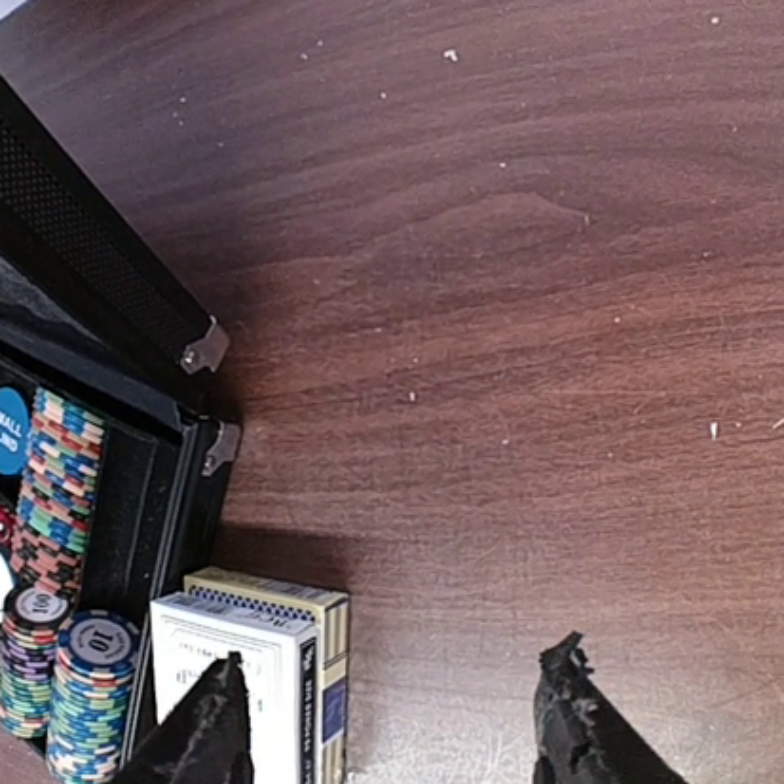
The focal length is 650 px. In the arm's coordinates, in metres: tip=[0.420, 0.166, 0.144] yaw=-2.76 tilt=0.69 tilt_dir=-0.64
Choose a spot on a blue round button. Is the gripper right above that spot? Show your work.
Blue round button: at (4, 420)
Where the gripper would land: (537, 557)
Error right in the image ≈ -0.274 m
Error up in the image ≈ 0.052 m
Image right, in the arm's axes = (cos(yaw), sin(yaw)) = (cos(-2.76), sin(-2.76)) = (-0.928, -0.372)
Image up, in the arm's axes = (-sin(yaw), cos(yaw)) = (0.372, -0.928)
Move = error right × image right + error up × image up = -0.274 × (-0.928, -0.372) + 0.052 × (0.372, -0.928) = (0.274, 0.054) m
New position = tip + move = (0.420, 0.166) + (0.274, 0.054) = (0.694, 0.220) m
Length of the move = √(0.274² + 0.054²) = 0.279 m
Lined up (within 0.02 m)? 0.279 ≥ 0.02, so no
